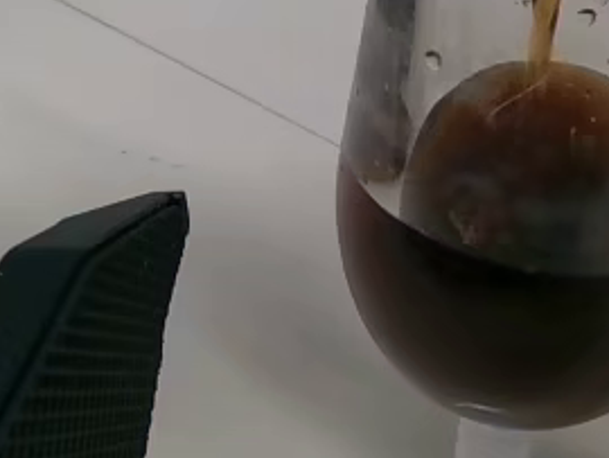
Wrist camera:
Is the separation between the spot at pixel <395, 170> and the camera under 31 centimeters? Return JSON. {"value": true}
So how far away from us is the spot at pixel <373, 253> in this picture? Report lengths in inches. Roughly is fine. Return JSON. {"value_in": 6}
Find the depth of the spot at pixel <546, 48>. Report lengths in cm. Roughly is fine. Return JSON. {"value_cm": 12}
